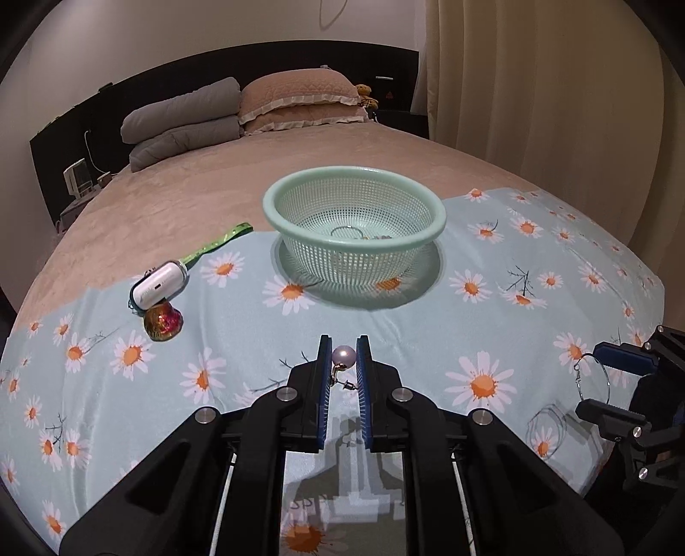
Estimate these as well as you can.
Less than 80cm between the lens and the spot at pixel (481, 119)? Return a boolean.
false
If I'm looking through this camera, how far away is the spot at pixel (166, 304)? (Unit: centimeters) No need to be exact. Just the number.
24
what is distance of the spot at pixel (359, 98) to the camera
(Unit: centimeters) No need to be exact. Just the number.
120
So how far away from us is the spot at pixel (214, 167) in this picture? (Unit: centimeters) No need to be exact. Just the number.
68
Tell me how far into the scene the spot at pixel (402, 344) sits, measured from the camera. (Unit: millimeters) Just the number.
230
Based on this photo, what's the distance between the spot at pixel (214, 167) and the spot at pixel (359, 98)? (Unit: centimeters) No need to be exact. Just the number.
97
